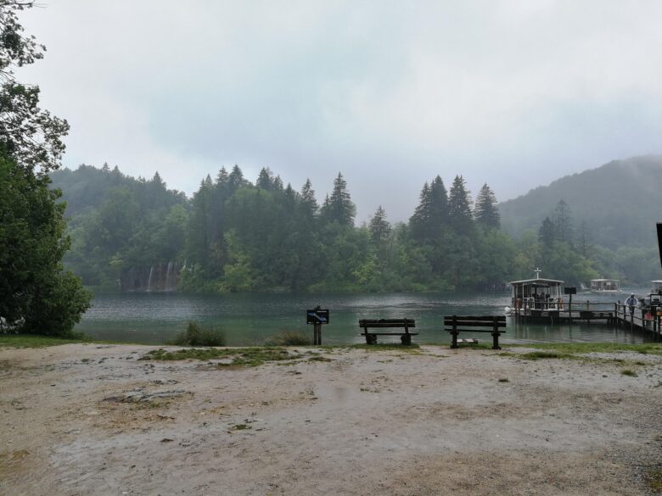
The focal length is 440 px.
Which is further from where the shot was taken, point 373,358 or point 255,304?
point 255,304

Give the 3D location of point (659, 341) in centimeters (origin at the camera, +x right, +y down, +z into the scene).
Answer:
(1944, 552, 2630)

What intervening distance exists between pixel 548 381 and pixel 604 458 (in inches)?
201

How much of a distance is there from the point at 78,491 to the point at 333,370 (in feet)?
26.0

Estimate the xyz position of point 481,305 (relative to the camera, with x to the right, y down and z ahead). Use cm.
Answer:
(2376, 910, 7019)

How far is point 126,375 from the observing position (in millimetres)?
11688

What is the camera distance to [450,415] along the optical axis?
25.1ft

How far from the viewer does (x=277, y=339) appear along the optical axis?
70.7ft

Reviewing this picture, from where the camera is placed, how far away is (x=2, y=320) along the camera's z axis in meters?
23.0

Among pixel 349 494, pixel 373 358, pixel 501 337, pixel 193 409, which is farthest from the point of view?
pixel 501 337

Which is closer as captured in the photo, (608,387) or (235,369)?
(608,387)

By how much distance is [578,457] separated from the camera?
5645 mm

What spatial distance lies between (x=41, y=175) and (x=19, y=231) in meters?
5.11

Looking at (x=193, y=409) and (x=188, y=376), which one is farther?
(x=188, y=376)

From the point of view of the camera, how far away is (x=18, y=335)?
21.1 metres

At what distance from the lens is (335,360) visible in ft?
45.8

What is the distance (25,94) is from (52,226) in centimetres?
682

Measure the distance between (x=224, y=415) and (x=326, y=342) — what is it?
1955 centimetres

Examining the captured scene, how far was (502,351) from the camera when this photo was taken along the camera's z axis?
638 inches

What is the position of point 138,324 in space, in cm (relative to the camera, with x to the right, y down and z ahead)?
(-1855, 737, 4294)

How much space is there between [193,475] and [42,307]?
22.1 metres

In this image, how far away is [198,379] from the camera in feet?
36.0

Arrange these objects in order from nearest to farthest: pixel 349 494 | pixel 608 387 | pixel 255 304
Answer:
pixel 349 494, pixel 608 387, pixel 255 304
